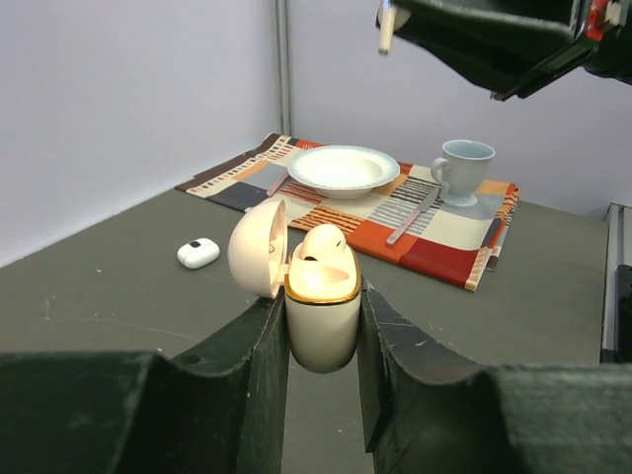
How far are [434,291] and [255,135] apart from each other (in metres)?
0.613

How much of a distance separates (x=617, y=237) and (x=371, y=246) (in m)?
0.394

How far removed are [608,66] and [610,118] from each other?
545mm

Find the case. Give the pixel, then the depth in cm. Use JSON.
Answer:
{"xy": [321, 316], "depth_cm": 10.5}

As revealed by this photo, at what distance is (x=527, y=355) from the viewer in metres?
0.410

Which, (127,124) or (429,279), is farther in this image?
(127,124)

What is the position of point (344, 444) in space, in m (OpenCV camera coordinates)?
(0.020, 0.179, 0.330)

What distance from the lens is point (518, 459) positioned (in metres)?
0.028

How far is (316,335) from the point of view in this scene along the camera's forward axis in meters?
0.107

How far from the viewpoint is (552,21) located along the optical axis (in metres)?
0.173

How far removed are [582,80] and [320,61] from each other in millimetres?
512

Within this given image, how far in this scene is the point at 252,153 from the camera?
0.874 meters

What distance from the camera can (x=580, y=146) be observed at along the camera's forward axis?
0.670m

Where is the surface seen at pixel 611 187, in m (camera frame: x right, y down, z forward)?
(0.515, -0.090, 0.676)

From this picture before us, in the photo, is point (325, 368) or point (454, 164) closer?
point (325, 368)

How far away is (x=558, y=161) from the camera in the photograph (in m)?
0.697

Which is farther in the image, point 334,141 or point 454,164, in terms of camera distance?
point 334,141

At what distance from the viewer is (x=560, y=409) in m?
0.031
